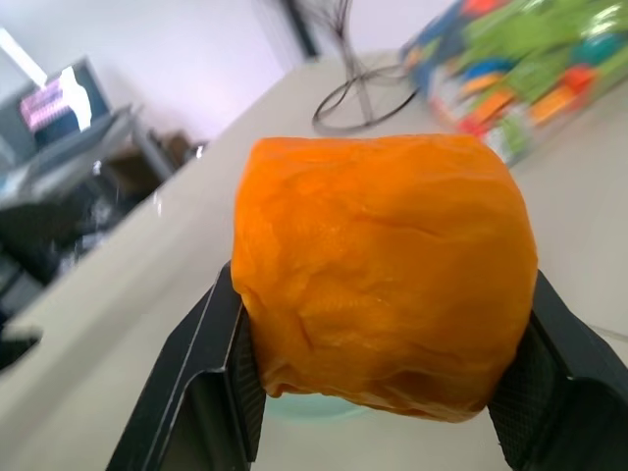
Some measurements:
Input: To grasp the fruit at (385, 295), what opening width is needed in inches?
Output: 1.9 inches
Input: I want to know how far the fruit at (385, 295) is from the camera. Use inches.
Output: 2.3 inches
